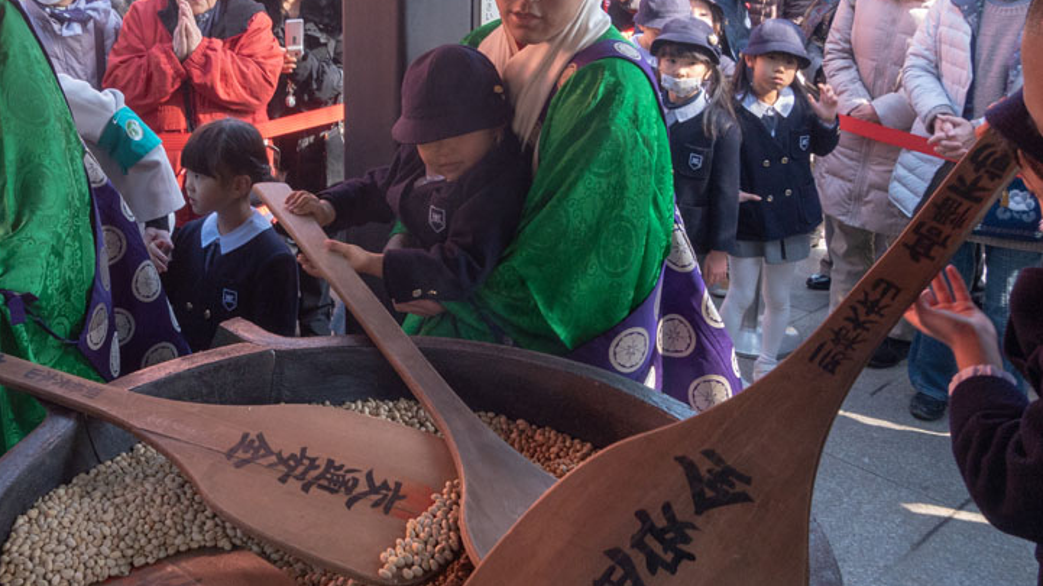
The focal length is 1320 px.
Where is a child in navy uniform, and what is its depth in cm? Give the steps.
Position in the image: (774, 178)
Opposite edges: (763, 375), (786, 22)
Apparent size = sqrt((786 - 763)**2 + (375 - 22)**2) = 354 px
Physical size ~ 102.0 cm
Distance = focal length * physical size / apparent size = 1320 * 102.0 / 354 = 380.3 cm
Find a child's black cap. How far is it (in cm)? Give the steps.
Position in the image: (450, 96)
Opposite edges: (392, 125), (499, 77)
Apparent size = sqrt((499 - 392)**2 + (125 - 77)**2) = 117 px
Physical size ~ 18.3 cm
Distance = focal length * physical size / apparent size = 1320 * 18.3 / 117 = 206.5 cm
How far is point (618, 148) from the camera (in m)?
2.00
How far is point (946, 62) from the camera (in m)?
3.57
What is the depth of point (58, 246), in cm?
216.9
